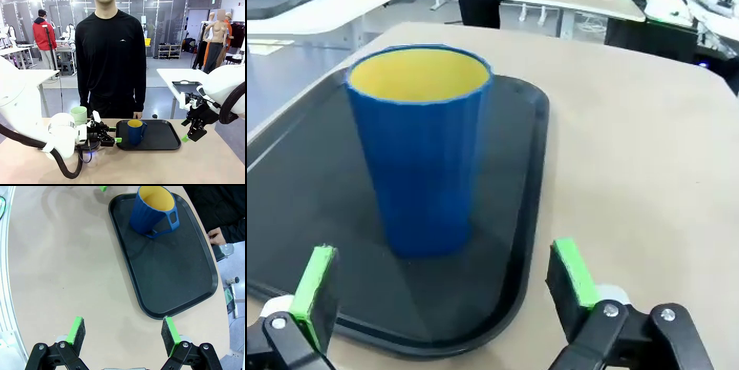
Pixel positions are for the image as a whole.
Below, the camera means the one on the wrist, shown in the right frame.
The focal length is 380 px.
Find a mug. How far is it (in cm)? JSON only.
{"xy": [420, 145], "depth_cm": 18.2}
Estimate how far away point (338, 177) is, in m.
0.305
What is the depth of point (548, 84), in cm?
46.6
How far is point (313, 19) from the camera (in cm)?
76.7
